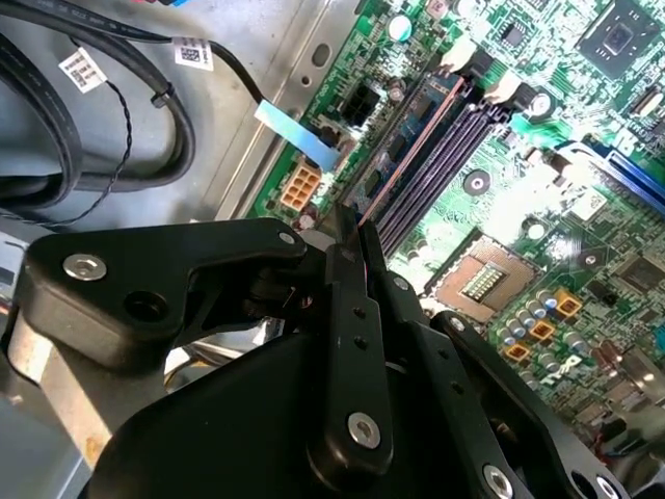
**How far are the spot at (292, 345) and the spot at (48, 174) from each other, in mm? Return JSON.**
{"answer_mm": 171}

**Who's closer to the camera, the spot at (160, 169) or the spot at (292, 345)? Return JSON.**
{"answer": "spot at (292, 345)"}

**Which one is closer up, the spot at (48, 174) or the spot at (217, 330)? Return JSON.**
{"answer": "spot at (217, 330)"}

